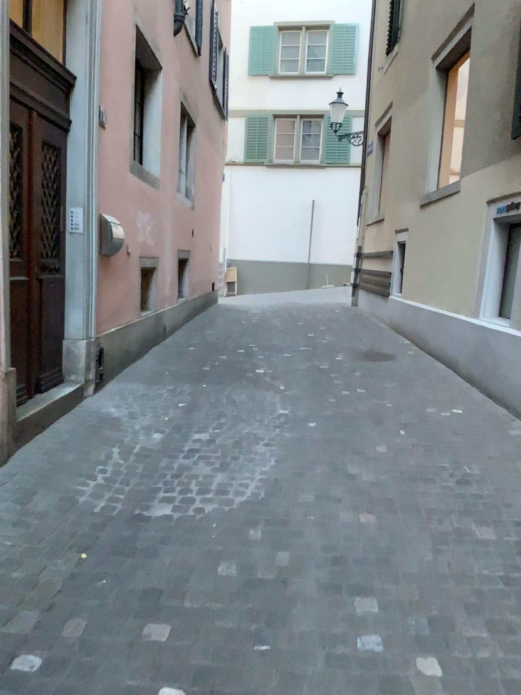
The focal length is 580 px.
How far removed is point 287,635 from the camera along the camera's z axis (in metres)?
2.06

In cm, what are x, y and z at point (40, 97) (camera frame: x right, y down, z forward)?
(-142, -157, 378)

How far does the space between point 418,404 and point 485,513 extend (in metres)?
1.96

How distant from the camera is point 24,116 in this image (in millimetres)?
3473

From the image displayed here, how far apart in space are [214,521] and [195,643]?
0.87 metres

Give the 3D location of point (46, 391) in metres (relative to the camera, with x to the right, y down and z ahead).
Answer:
(-1.45, 0.35, 3.95)

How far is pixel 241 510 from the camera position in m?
2.98

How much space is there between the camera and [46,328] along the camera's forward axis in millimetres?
3980

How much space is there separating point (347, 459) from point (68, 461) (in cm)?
171

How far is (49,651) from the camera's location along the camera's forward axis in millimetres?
1956

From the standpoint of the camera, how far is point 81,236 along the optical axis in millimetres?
4613

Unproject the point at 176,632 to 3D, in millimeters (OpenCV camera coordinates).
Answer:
(-294, 1037, 2059)

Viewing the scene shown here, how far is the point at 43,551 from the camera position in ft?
8.28

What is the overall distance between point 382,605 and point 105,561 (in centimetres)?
116

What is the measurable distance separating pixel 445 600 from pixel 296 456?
1.56 metres

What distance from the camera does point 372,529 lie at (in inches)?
110

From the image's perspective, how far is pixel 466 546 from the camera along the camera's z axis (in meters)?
2.68

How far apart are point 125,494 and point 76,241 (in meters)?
2.25
